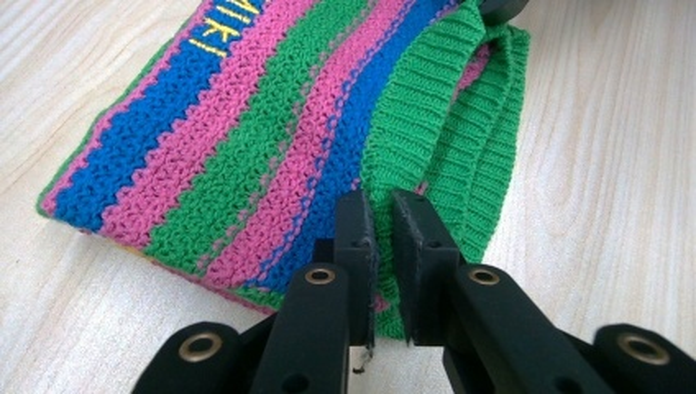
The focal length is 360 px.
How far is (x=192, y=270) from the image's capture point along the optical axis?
8.6 cm

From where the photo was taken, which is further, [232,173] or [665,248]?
[665,248]

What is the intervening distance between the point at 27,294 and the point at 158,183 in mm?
71

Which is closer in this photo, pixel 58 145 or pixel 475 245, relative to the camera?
pixel 475 245

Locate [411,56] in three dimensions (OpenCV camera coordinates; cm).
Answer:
(2.0, -4.5, 11.5)

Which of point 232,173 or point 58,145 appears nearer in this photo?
point 232,173

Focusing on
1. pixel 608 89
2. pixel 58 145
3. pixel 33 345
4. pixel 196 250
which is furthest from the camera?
pixel 608 89

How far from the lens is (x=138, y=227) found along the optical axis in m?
0.084

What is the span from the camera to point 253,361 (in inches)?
2.41

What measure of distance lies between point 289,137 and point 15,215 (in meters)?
0.104

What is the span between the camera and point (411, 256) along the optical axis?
79 mm

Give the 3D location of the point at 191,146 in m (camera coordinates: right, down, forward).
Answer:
(-0.040, -0.013, 0.090)

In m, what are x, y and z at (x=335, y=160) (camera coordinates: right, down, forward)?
(-0.003, -0.010, 0.098)

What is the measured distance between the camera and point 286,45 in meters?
0.104

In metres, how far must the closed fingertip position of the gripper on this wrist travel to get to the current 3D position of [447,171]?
0.028

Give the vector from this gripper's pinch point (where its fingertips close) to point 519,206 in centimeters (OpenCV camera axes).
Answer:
(5.8, -0.4, 2.7)

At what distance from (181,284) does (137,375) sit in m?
0.029

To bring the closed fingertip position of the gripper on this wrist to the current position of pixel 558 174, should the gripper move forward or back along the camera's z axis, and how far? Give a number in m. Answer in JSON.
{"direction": "forward", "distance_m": 0.033}

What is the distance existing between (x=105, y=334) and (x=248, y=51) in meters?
0.098

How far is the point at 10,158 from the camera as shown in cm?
12.8

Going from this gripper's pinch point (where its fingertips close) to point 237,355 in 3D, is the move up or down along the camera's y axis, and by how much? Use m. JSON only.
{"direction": "down", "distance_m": 0.017}

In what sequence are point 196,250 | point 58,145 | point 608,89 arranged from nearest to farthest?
point 196,250 < point 58,145 < point 608,89

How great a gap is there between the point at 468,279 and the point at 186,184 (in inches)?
2.73

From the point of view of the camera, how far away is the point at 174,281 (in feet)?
0.390

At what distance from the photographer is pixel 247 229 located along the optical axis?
91 millimetres

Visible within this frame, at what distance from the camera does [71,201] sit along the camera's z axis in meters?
0.082

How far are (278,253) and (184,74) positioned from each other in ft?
0.176
